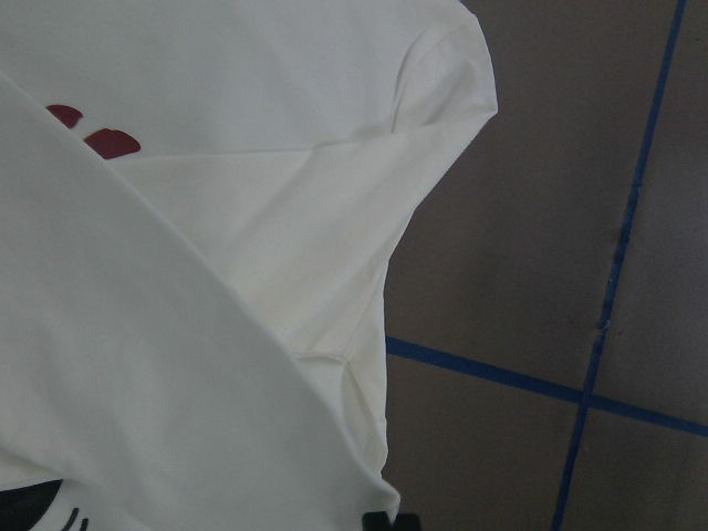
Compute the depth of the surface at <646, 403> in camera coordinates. The depth is 427 mm.
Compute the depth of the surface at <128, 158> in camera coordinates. The depth is 244 mm.
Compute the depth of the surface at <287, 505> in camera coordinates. The depth is 187 mm.
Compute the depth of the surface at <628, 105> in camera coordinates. The depth is 408 mm.
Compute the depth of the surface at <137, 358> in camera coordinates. The depth is 211 mm.
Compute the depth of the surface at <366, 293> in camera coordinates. The depth is 295 mm.
